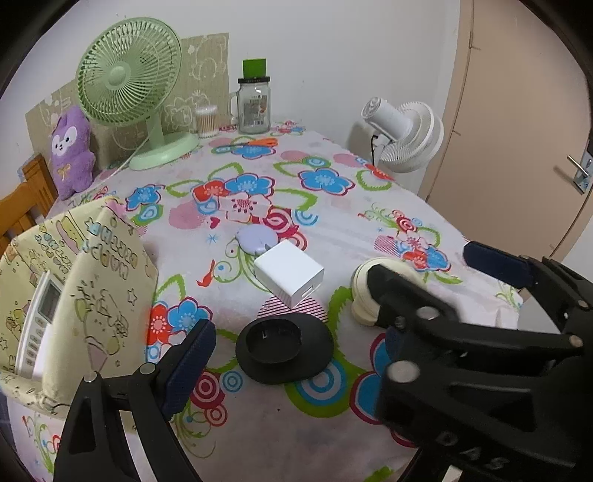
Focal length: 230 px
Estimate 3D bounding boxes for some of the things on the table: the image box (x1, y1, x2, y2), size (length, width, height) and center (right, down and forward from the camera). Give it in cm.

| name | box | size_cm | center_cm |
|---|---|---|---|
| white power adapter | [254, 240, 324, 309] | [4.7, 3.9, 2.4] | [-0.7, 3.0, 18.7] |

